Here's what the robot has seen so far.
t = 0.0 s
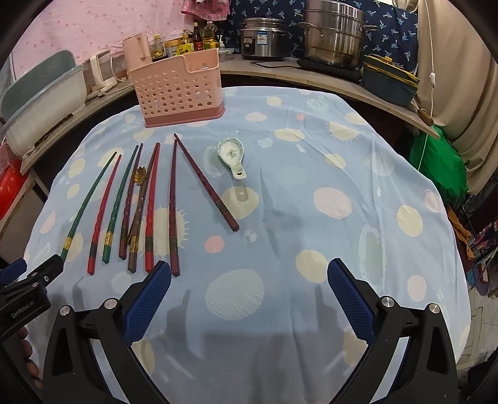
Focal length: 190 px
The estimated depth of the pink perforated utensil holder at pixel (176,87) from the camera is 29.9 centimeters.
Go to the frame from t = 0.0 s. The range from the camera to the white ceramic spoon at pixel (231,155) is 26.6 centimeters.
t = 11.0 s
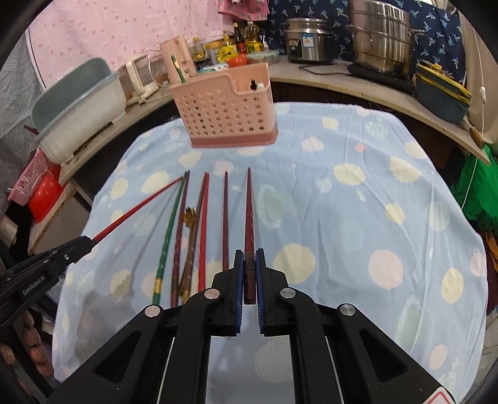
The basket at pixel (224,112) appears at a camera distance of 31.3 centimeters.
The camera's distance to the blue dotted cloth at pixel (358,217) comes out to 21.5 centimeters.
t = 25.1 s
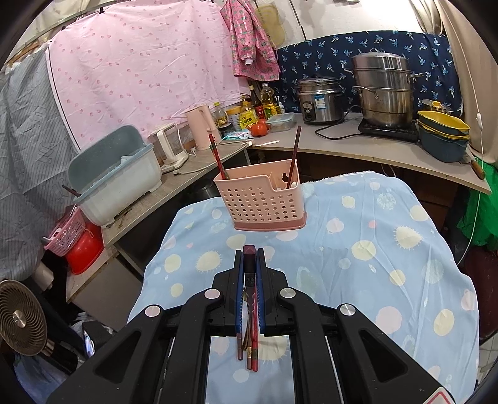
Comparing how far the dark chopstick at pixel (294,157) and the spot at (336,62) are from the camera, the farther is the spot at (336,62).
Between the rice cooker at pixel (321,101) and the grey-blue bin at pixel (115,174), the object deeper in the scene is the rice cooker.
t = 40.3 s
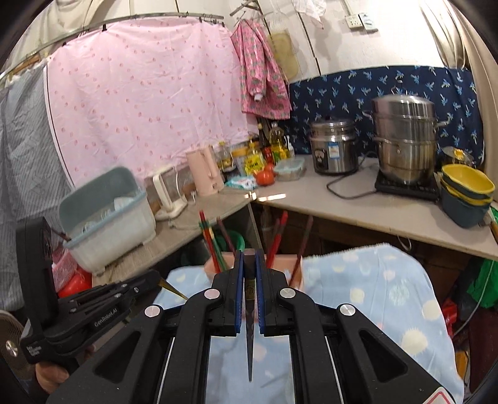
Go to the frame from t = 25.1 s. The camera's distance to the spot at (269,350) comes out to 24.1 centimeters.
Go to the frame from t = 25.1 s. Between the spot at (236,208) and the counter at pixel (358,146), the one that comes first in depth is the spot at (236,208).
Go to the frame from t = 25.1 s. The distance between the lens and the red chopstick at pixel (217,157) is 46.4 centimeters.
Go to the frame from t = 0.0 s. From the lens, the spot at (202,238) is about 18.8 centimeters away.
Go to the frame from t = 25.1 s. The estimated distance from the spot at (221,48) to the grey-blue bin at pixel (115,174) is 112.0 centimeters.
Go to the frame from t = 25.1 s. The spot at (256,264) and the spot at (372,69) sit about 81.8 centimeters from each other.
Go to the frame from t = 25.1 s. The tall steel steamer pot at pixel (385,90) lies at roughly 50.0 centimeters from the camera.
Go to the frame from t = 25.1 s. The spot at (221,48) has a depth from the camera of 99.7 centimeters.
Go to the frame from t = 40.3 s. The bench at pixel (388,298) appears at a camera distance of 29.7 centimeters.
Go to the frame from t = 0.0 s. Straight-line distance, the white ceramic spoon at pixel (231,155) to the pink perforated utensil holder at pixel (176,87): 19.9 centimeters.
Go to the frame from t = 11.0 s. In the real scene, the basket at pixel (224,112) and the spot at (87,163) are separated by 63.8 centimeters, point to point.
